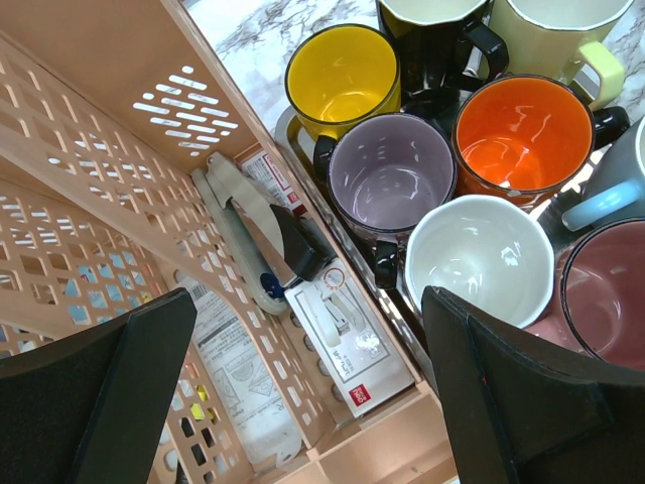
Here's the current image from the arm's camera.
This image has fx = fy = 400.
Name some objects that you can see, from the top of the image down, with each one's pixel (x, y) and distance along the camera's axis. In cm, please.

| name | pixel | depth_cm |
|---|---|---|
| white mug | [551, 38] | 25.0 |
| black mug | [433, 40] | 28.0 |
| yellow mug | [343, 76] | 35.1 |
| beige plastic basket | [107, 109] | 25.6 |
| orange mug | [519, 139] | 32.6 |
| metal tray | [295, 144] | 38.6 |
| white box | [259, 167] | 36.6 |
| purple mug | [389, 170] | 34.7 |
| light blue mug | [615, 190] | 23.3 |
| white mug | [487, 251] | 25.4 |
| pink mug | [597, 308] | 28.1 |
| white box | [347, 335] | 30.0 |

